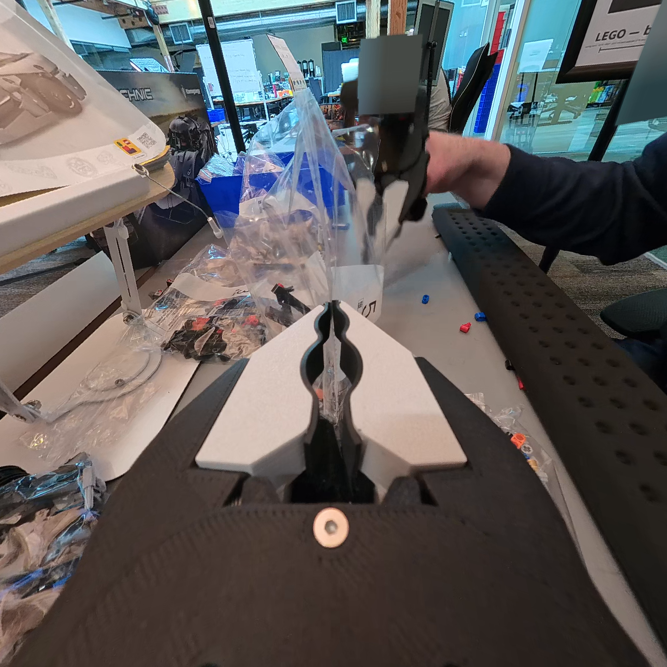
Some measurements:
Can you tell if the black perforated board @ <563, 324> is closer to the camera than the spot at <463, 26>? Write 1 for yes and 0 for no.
1

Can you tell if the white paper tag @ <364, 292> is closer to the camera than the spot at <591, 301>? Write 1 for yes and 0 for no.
1

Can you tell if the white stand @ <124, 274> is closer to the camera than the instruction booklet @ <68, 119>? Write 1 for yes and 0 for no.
0

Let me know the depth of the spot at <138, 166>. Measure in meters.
0.254 meters or so.

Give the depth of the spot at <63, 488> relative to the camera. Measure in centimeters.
The depth is 20.1 centimeters.

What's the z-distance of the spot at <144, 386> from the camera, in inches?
Around 11.4 inches.

